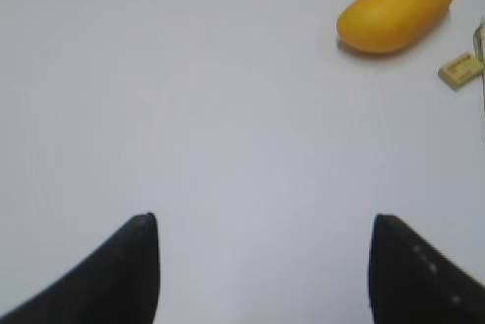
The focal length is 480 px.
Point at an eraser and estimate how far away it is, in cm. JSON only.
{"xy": [466, 67], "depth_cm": 40.9}
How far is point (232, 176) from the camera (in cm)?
37.3
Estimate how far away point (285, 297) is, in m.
0.324
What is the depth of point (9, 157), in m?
0.390
